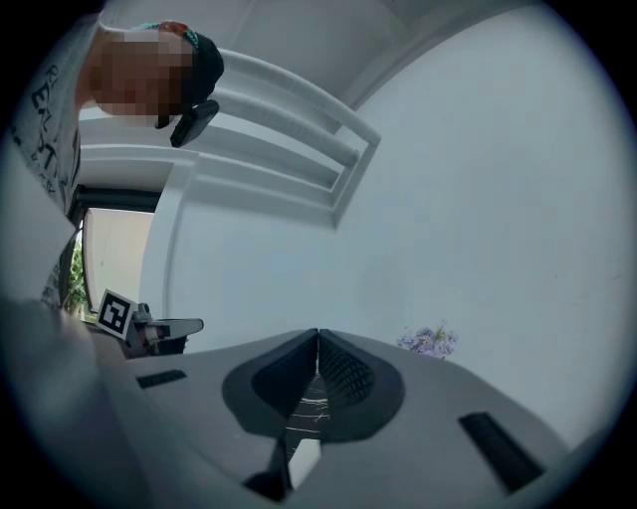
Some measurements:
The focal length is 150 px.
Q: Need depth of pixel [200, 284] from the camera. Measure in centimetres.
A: Depth: 54.5 cm.
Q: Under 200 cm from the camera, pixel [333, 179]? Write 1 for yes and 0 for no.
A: 1
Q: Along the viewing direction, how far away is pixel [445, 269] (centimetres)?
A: Approximately 48.5 cm.
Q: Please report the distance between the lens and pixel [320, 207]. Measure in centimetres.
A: Close to 107.0 cm.
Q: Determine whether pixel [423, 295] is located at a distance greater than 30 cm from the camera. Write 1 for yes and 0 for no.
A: 1
